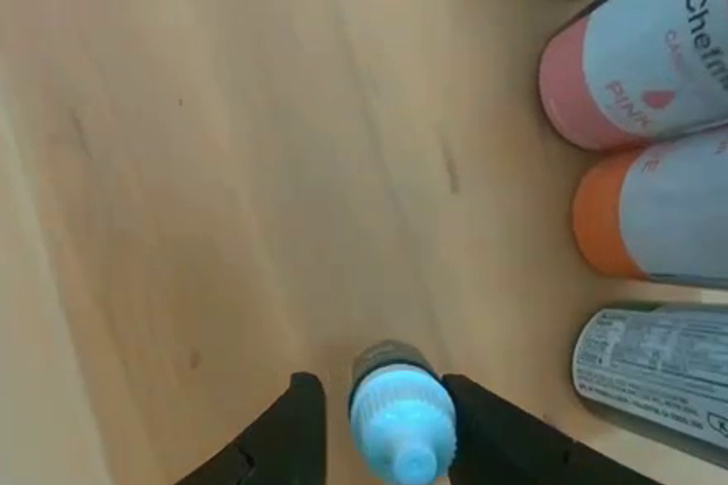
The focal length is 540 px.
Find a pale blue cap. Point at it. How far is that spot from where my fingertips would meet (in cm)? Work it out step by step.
Where the fingertips would meet: at (385, 393), depth ≈ 10.9 cm
Pale blue cap: at (402, 412), depth ≈ 8.3 cm
Ahead = object depth - fingertip depth = 8.3 - 10.9 = -2.6 cm
Right of the fingertips ≈ 0.0 cm
Down from the fingertips ≈ -0.1 cm
Straight-line distance = √(ahead² + right² + down²) = √((-2.6)² + 0.0² + (-0.1)²) = 2.6 cm
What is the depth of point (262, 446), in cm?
7.4
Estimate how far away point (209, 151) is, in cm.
12.6
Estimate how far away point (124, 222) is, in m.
0.125
